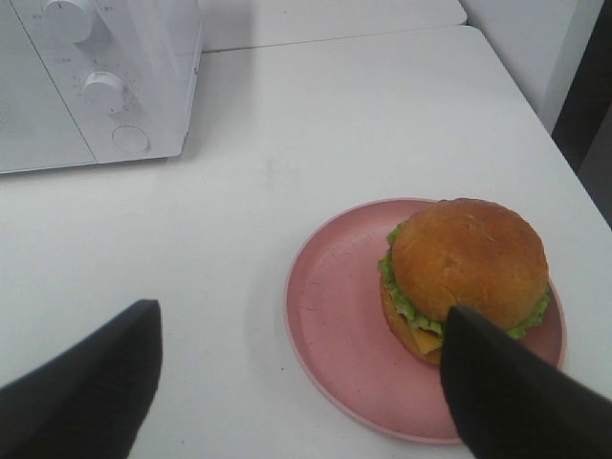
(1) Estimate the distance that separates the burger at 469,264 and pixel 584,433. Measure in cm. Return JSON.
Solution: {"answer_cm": 24}
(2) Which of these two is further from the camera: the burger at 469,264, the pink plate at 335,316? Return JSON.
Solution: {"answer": "pink plate"}
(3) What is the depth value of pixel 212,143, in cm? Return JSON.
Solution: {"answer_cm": 56}
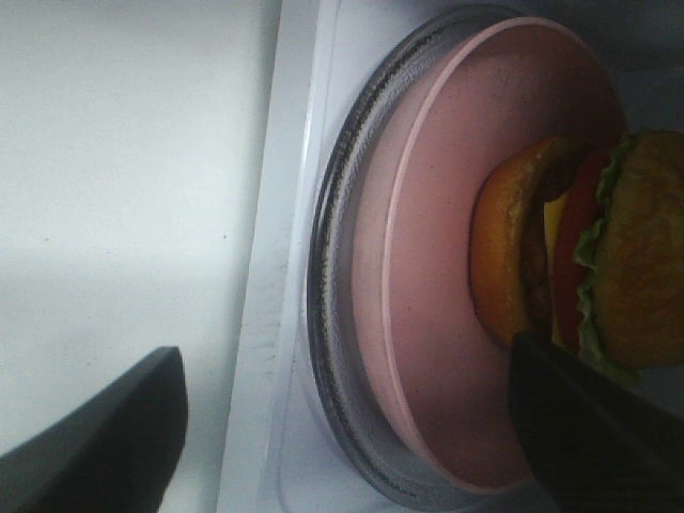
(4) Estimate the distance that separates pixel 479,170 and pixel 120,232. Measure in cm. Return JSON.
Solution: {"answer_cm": 15}
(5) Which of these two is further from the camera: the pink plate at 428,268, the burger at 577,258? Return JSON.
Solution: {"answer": "pink plate"}
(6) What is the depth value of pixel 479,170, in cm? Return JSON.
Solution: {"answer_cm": 23}
